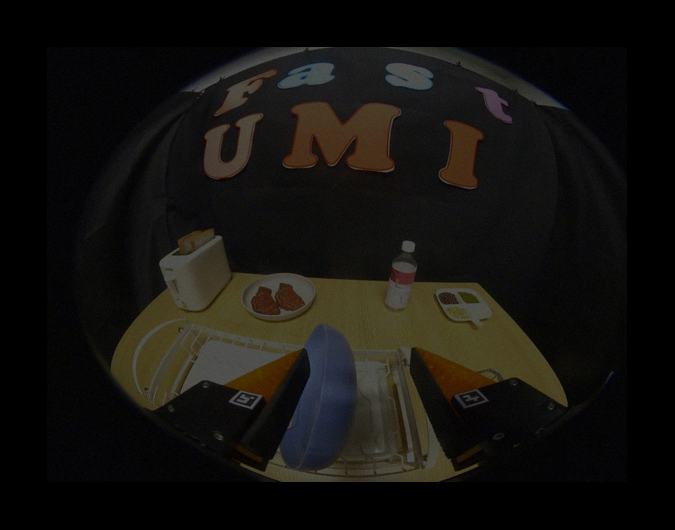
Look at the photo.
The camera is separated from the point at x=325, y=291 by 0.563 m.
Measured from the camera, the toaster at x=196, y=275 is 0.395 m away.
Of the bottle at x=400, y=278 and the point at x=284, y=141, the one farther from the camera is the point at x=284, y=141.
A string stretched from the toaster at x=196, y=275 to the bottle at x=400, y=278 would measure 0.489 m.
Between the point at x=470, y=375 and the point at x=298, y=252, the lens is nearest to the point at x=470, y=375.
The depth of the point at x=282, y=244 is 0.684 m.
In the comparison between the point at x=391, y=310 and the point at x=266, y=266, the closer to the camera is the point at x=391, y=310.
